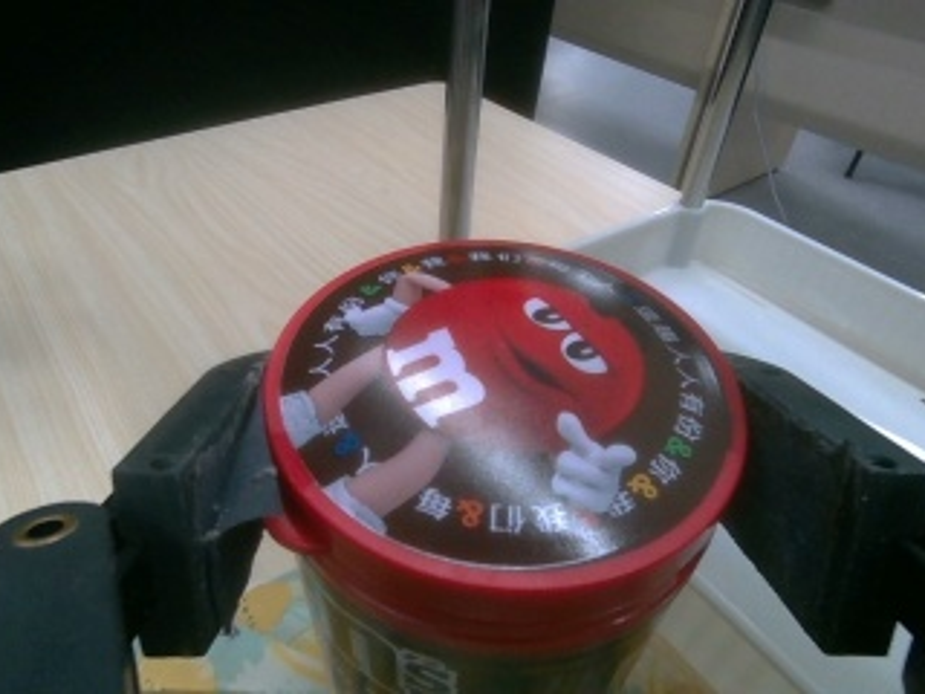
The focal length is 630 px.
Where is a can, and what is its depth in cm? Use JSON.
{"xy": [504, 414], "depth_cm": 7.7}
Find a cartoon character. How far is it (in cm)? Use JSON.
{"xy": [504, 357], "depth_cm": 8.5}
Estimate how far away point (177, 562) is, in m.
0.065
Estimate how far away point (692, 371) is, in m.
0.084
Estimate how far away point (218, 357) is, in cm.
34.4
